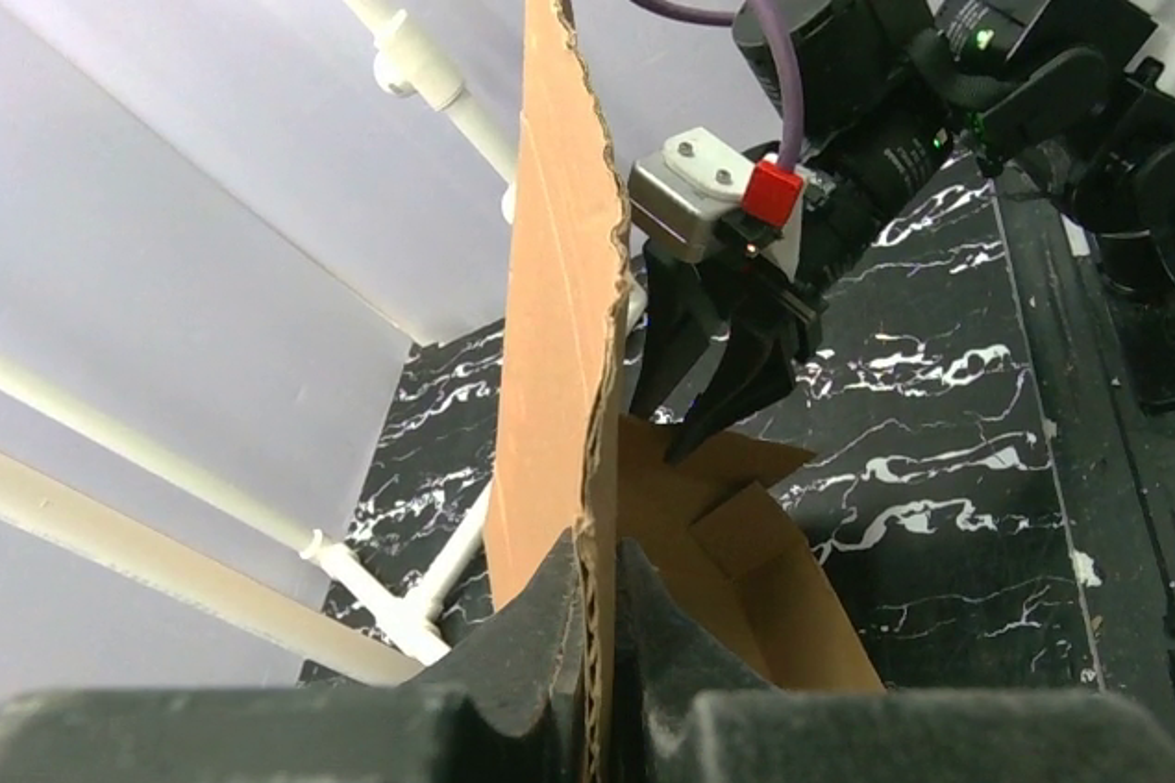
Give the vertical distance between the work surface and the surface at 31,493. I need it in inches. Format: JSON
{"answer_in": 14.2}
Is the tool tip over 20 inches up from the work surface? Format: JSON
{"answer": false}
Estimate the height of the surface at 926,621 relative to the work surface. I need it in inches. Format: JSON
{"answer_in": 0.0}
